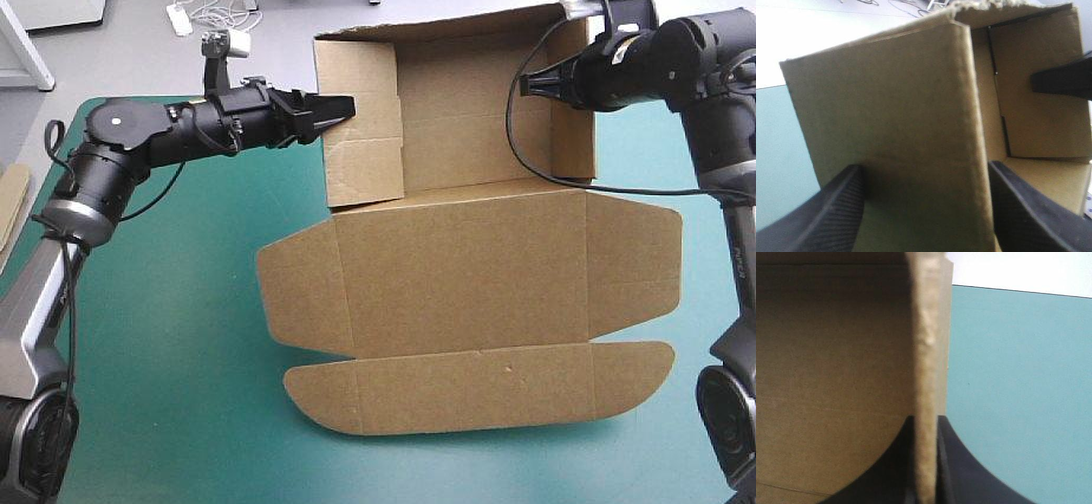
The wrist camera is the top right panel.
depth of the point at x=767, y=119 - 46.1cm
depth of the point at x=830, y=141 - 12.4cm
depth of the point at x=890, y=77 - 9.3cm
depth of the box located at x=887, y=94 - 9.6cm
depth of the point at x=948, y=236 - 10.3cm
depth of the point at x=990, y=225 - 9.5cm
